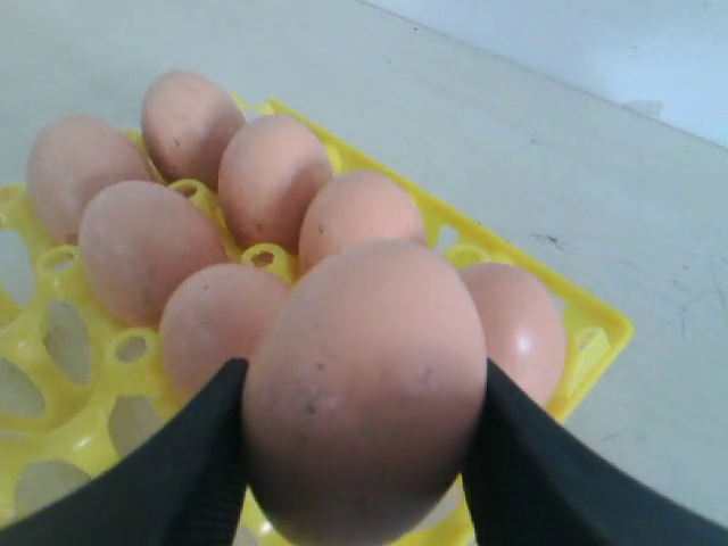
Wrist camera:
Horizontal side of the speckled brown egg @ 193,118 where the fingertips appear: right
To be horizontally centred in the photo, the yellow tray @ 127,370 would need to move right.
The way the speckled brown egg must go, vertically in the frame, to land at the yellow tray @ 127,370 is down.
